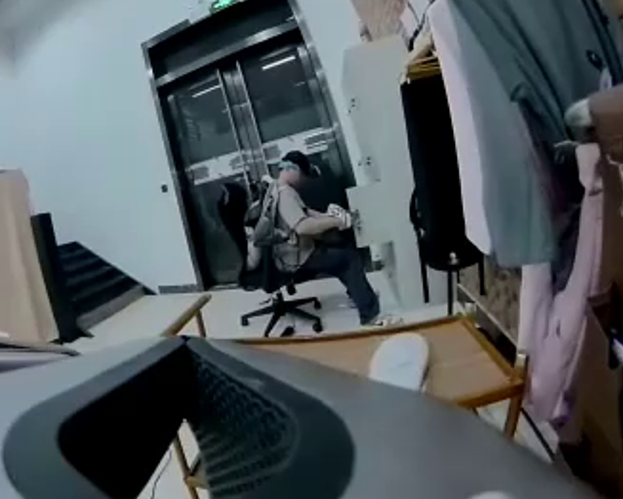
Ranking the point at (321, 155) and the slipper at (401, 360) by distance from the camera, which comes out farther?
the point at (321, 155)
I want to know how far the slipper at (401, 360) is from the point at (321, 155). [meters]
2.78 metres
Please verify whether the lens is less than 1 metre from the point at (227, 16). Yes or no?
no
The point at (155, 48) vs the point at (130, 275): is the first one nearer the camera? Yes or no?
yes
The point at (288, 29) — depth (meters)?
2.59 metres
Tell me the distance from the viewpoint to the point at (37, 277). [meters]
1.89 metres
Camera-to-point at (286, 256) range (meters)?
2.09 metres
